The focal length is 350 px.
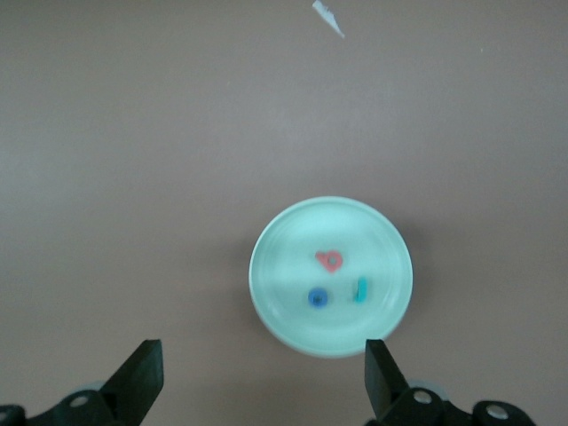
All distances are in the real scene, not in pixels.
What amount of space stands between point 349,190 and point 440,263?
0.15m

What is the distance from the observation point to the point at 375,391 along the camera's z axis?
0.13 meters

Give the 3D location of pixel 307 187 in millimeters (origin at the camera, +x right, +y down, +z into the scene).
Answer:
(26, -36, 431)

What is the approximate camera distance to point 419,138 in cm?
41.3

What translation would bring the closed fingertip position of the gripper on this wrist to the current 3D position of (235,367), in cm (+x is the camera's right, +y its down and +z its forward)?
(-5.9, 14.3, 30.2)

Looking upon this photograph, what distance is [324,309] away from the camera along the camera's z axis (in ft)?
1.45

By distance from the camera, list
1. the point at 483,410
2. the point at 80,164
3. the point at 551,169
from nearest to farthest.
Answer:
the point at 483,410, the point at 551,169, the point at 80,164

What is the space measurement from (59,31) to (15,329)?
0.41 meters

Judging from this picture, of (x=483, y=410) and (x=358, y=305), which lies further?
(x=358, y=305)

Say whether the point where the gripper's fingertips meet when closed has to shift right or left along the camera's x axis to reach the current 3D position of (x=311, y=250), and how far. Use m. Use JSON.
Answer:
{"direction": "right", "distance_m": 0.042}

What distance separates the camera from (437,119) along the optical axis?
0.41m

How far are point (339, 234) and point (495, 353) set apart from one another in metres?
0.25

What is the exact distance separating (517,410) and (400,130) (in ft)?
1.19

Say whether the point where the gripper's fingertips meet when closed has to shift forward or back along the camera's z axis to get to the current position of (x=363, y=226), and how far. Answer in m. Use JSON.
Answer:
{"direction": "forward", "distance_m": 0.256}

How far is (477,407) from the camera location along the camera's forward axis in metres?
0.10

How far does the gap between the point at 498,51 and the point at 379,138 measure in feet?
0.54

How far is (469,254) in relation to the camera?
42.4 centimetres

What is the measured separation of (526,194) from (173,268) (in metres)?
0.45

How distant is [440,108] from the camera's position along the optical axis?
0.41 m

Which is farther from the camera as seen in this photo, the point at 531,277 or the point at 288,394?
the point at 288,394

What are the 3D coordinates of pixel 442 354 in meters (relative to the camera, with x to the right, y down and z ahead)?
(0.201, 0.178, 0.441)

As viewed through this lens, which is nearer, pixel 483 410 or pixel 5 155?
pixel 483 410

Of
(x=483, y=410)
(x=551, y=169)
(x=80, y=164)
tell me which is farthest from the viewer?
(x=80, y=164)

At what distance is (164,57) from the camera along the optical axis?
42.7 centimetres

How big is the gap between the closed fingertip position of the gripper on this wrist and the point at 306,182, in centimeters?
28.8

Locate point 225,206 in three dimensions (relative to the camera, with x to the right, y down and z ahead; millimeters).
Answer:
(-78, -14, 442)

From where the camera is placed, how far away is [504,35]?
15.41 inches
